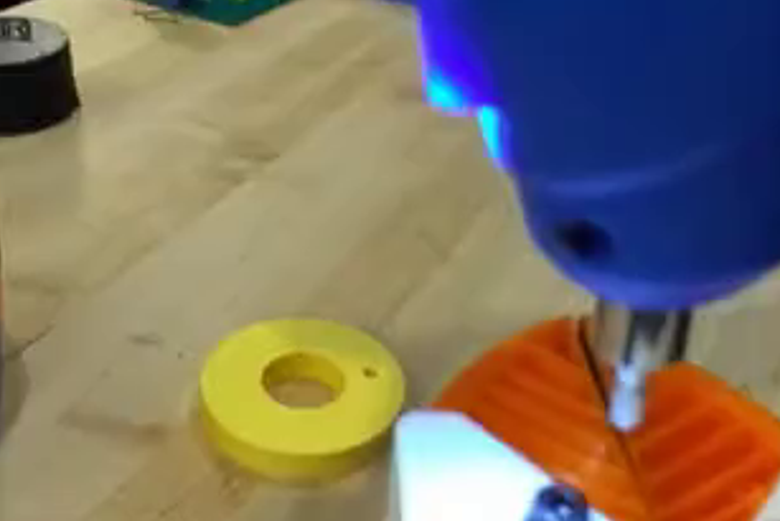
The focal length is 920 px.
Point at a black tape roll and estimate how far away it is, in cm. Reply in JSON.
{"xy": [1, 57], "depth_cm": 57.9}
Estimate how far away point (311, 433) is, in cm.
37.5
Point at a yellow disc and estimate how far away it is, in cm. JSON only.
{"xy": [295, 443], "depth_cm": 36.9}
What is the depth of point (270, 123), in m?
0.635
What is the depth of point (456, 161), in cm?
61.1
